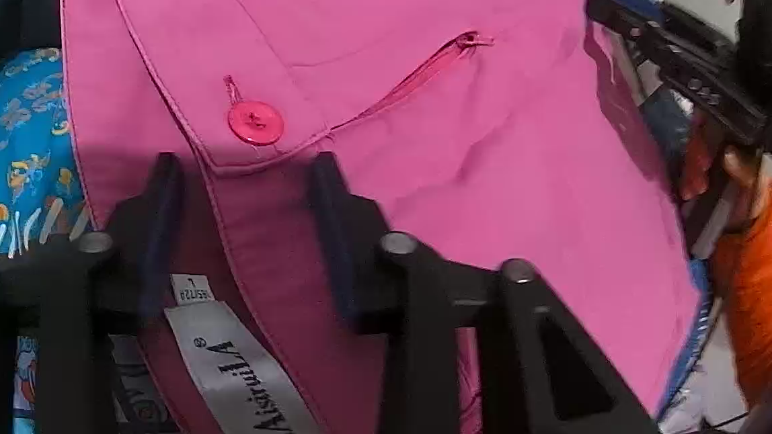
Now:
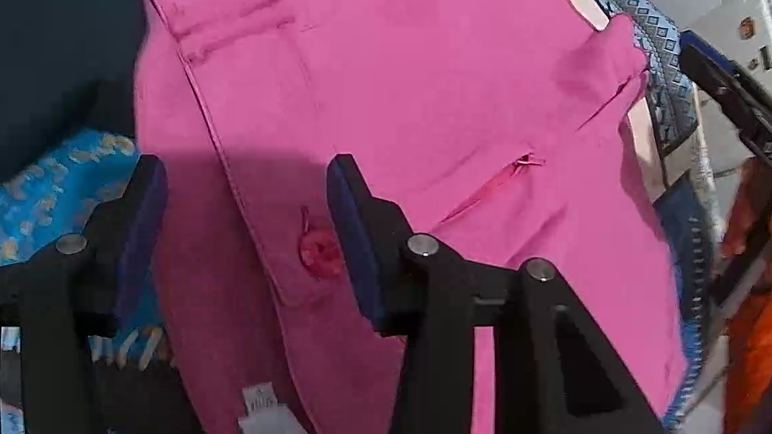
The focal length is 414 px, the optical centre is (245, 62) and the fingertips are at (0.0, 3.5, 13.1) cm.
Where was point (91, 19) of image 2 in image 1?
out of view
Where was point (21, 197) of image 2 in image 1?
out of view
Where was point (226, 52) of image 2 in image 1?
out of view
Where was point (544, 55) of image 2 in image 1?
out of view
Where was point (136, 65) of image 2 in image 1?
out of view
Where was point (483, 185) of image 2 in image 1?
[426, 62]
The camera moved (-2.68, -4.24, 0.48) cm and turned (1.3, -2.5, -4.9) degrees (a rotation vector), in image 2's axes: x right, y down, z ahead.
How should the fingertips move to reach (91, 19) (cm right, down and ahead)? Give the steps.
Same point in image 1: out of view, so can't triangulate
Estimated depth ≈ 16.0 cm
Right of the camera ≈ -6.3 cm
Down from the camera ≈ -1.7 cm
Offset = (right, down, depth) - fingertips = (-6.3, -1.7, 16.0) - (0.0, 3.5, 13.1) = (-6.3, -5.2, 2.9) cm
Between the fingers? no
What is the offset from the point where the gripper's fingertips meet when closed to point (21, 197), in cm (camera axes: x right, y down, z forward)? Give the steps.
Same point in image 1: out of view, so can't triangulate
Estimated depth ≈ 16.9 cm
Right of the camera ≈ -10.7 cm
Down from the camera ≈ 6.4 cm
Offset = (right, down, depth) - fingertips = (-10.7, 6.4, 16.9) - (0.0, 3.5, 13.1) = (-10.7, 2.9, 3.8) cm
Between the fingers? no
